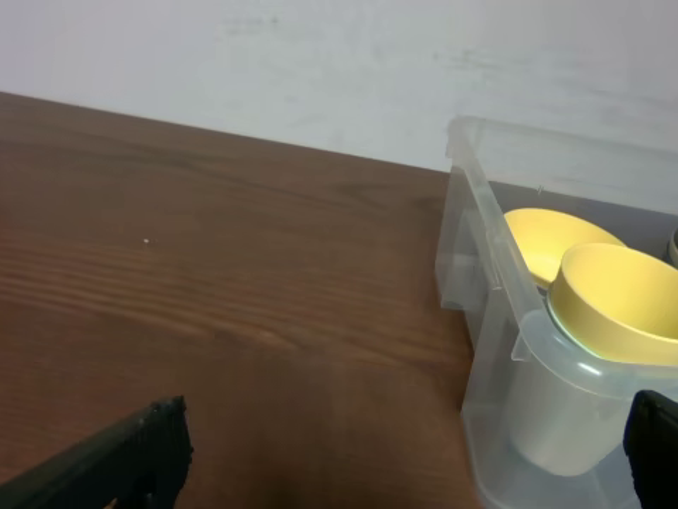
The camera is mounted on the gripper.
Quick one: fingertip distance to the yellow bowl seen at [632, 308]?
~190 millimeters

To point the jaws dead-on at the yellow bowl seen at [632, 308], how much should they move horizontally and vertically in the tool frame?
123 millimeters to the right / 58 millimeters down

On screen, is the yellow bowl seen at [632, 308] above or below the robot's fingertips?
above

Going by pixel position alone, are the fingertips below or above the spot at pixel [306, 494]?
above

